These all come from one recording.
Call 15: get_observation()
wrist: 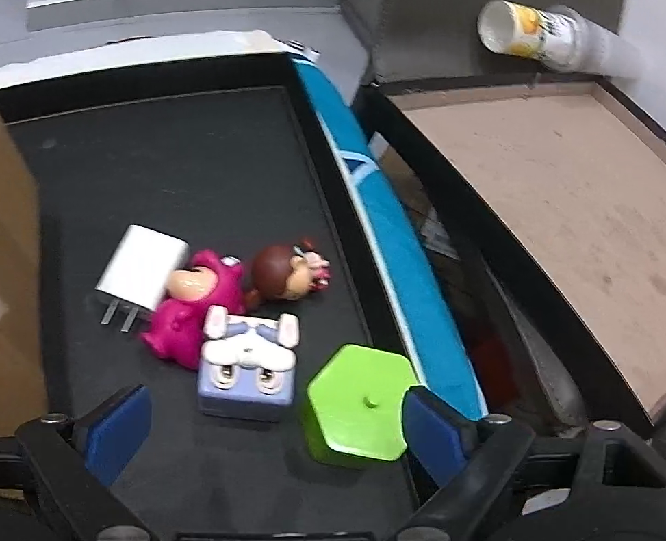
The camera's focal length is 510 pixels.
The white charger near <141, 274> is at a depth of 0.268 meters.
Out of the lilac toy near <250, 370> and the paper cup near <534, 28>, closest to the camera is the lilac toy.
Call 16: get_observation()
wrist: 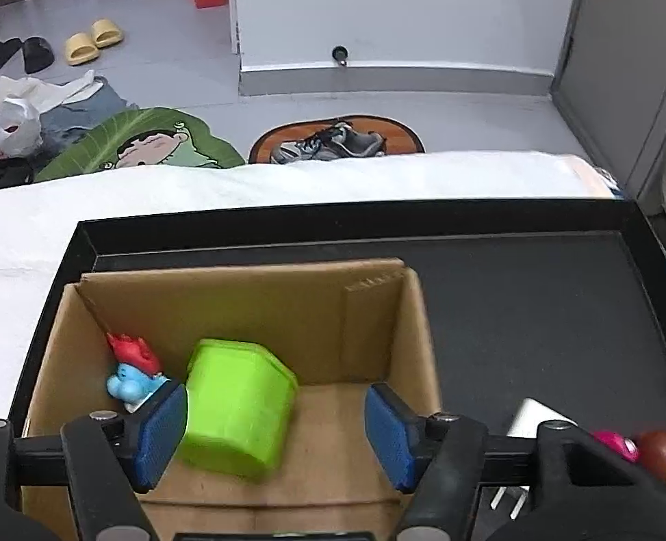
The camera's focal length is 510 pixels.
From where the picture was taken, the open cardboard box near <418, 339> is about 0.194 meters away.
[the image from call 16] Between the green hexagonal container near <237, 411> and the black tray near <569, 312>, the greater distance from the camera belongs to the black tray.
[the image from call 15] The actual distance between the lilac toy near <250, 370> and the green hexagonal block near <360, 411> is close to 0.055 meters.
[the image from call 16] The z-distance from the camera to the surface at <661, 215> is 0.471 meters.
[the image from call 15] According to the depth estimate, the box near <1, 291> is 0.190 meters from the camera.
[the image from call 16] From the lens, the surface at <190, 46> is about 1.535 meters away.
